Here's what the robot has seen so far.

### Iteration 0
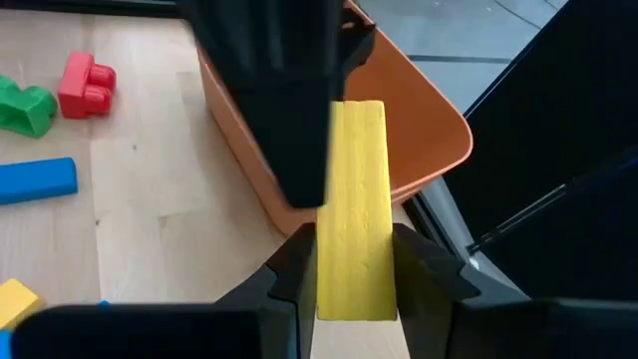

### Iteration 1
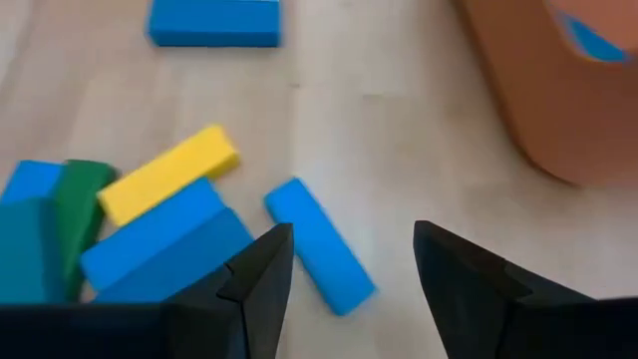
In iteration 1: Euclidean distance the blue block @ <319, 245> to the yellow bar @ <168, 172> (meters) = 0.094
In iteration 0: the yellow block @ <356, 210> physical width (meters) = 0.023
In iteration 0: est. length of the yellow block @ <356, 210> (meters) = 0.070
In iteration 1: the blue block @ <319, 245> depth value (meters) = 0.172
